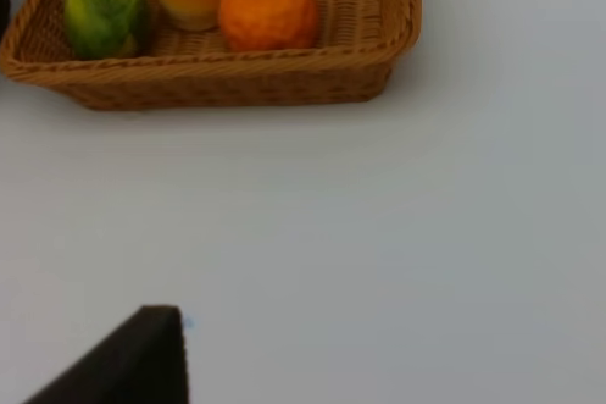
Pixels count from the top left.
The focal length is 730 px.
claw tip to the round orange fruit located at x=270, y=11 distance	44.3 cm
